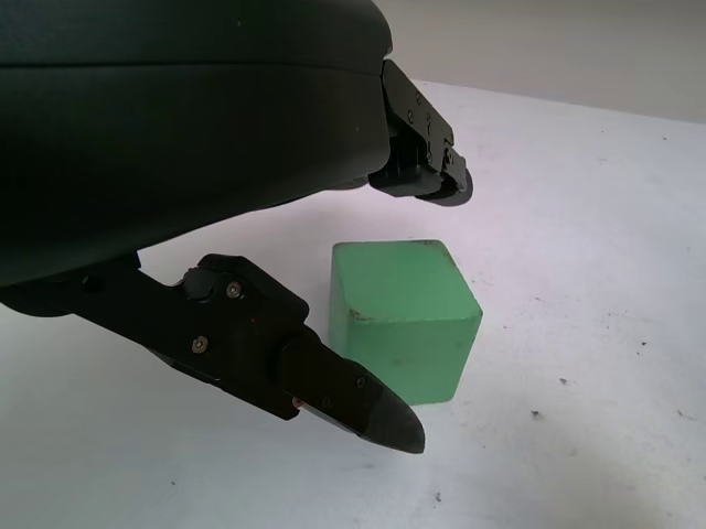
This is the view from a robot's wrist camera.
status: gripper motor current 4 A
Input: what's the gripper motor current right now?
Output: 4 A
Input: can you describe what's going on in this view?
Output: a black two-fingered gripper is reaching over a white surface with a green block near its fingers. the surface has a few small dark specks and scuffs, and there's a plain pale background at the top.
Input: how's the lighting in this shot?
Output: fairly bright, with soft shadows
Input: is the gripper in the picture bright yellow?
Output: no, the gripper is black.
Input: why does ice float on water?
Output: ice is less dense than liquid water because its molecules spread out as it freezes.
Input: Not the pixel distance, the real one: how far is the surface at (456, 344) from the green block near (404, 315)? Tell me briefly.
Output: Around 0.026 metres, point to point.
